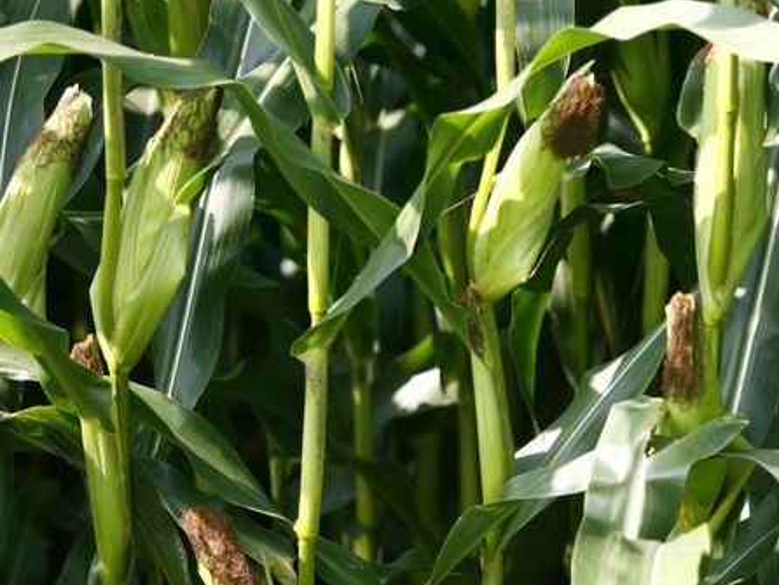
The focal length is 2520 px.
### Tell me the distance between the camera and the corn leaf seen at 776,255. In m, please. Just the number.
2.20

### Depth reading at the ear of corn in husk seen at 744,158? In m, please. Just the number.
2.02

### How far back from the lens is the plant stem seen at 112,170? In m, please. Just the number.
2.08

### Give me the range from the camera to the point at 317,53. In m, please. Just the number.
2.06

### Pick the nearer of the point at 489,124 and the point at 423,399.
point at 489,124

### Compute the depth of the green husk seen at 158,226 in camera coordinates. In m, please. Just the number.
2.10

